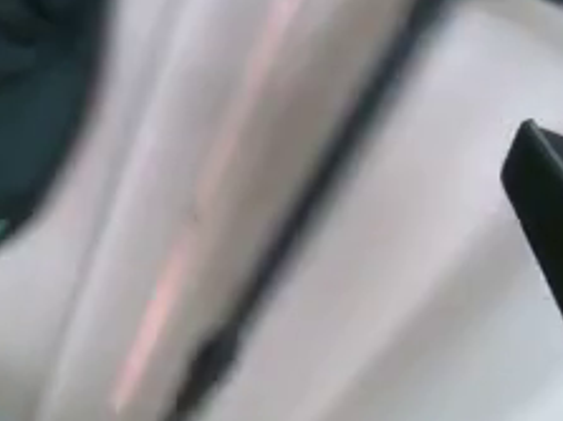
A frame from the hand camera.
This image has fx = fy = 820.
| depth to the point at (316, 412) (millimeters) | 940 |
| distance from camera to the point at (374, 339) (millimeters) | 840 |
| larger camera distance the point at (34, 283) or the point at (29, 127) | point at (34, 283) |
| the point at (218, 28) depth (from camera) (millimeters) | 699 |
